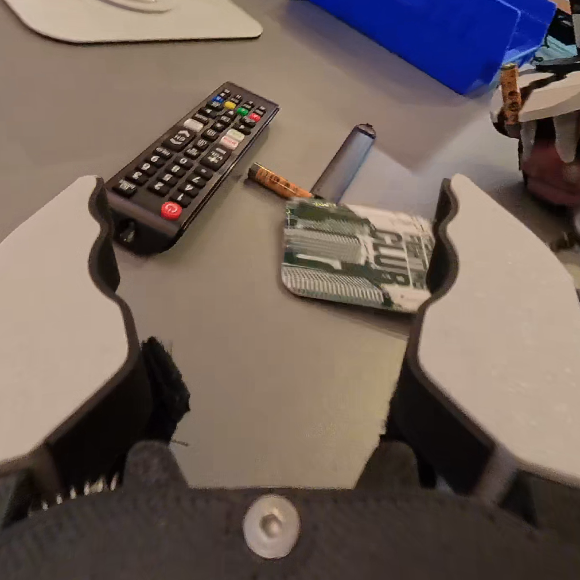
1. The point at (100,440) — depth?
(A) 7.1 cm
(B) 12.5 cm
A
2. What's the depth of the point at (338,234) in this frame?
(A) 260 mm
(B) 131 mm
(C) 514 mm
A
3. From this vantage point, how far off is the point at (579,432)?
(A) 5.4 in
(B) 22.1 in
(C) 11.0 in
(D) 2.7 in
D
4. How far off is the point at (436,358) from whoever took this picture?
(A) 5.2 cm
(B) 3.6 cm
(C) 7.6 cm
C
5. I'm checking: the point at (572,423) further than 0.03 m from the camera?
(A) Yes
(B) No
A
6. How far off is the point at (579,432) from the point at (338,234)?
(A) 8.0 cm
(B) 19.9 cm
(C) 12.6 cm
B
